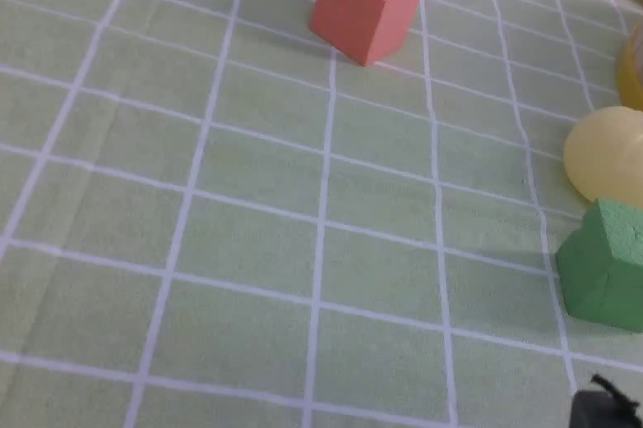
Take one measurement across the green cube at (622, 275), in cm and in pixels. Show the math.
Real span ≈ 4.6 cm
Edges: (609, 325), (640, 208)
Span in the image = √((640 − 609)² + (325 − 208)²) = 121 px
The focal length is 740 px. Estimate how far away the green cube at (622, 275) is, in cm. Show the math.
Distance = focal length × real span ÷ span in the image = 740 × 4.6 ÷ 121 = 28.1 cm
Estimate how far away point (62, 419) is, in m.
0.19
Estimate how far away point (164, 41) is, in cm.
30.4
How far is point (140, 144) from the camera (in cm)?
26.0
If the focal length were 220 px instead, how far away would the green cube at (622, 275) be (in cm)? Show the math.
Distance = focal length × real span ÷ span in the image = 220 × 4.6 ÷ 121 = 8.4 cm
